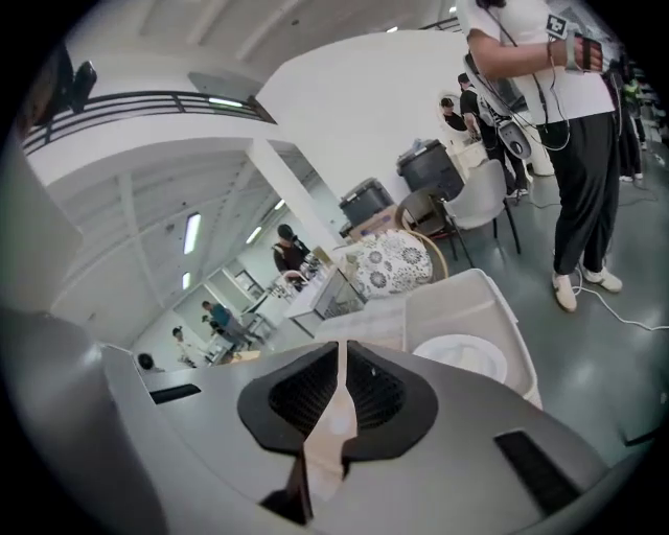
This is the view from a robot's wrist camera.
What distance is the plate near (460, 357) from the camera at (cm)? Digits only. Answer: 21.7
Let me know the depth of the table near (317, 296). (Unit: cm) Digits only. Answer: 141.9
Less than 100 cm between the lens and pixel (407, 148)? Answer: No.
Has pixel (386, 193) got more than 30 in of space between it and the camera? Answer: Yes.
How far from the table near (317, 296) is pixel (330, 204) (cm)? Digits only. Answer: 375.6
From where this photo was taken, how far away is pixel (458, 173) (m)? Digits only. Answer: 1.245
